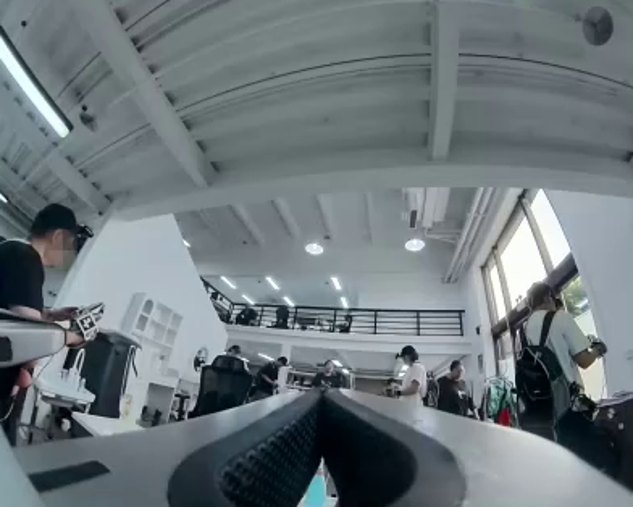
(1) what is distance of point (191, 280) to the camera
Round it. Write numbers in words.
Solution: four hundred eighty-three centimetres
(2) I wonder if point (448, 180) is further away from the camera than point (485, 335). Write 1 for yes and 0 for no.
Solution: 0
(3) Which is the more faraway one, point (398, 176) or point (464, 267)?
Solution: point (464, 267)
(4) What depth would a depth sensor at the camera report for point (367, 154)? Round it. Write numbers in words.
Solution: one hundred seventy-nine centimetres
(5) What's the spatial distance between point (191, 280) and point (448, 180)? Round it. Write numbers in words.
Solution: four hundred ninety-four centimetres
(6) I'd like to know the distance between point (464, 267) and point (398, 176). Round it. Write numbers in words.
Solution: six hundred nineteen centimetres
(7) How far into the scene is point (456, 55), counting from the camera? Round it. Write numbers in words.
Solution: one hundred one centimetres
